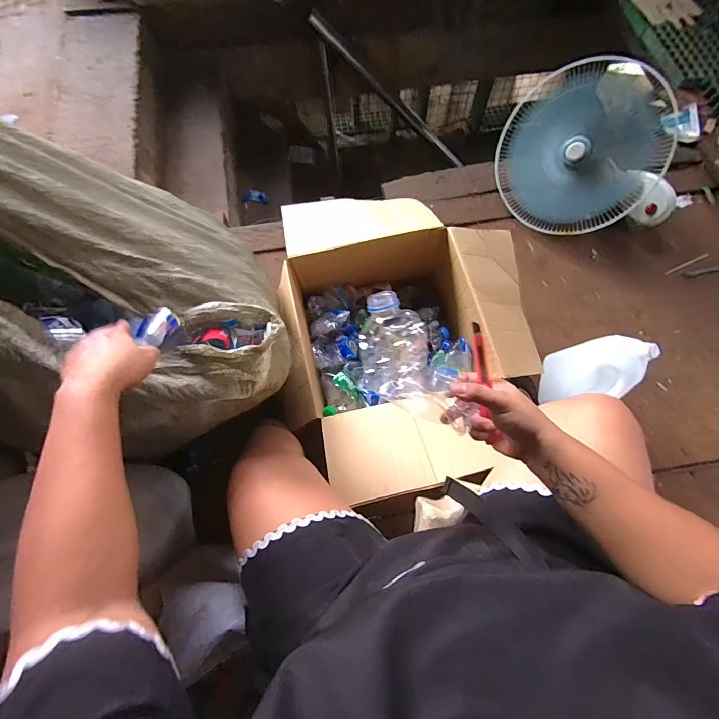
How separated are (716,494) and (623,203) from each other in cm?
85.2

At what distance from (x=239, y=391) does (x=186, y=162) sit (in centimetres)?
132.7

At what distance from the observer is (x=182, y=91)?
4.954 feet

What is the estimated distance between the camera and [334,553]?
0.447m

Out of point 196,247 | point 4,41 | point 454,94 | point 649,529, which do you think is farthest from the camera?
point 454,94

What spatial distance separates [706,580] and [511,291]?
2.341ft

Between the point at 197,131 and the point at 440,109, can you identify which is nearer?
the point at 197,131

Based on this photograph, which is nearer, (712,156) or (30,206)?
(30,206)

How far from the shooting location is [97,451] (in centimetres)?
32.5

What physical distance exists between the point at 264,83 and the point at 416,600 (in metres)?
2.341

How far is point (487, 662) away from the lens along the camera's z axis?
0.761 ft

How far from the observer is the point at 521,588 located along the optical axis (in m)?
0.274

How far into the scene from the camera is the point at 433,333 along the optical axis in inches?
37.21

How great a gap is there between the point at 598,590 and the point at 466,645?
0.325ft

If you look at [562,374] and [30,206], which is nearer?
[30,206]

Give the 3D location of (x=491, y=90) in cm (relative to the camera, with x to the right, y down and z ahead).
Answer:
(77.5, -158.5, 215.4)

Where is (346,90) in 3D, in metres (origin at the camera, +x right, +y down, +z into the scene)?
(-0.073, -1.457, 1.980)

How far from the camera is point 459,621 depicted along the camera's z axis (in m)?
0.255

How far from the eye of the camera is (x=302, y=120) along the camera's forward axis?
2048 mm

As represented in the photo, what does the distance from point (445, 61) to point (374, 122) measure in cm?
47.3

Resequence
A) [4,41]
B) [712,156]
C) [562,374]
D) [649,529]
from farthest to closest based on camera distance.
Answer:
[4,41] → [712,156] → [562,374] → [649,529]

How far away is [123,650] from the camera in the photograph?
229 mm

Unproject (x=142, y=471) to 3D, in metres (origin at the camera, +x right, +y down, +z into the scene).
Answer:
(-0.448, 0.231, 0.757)
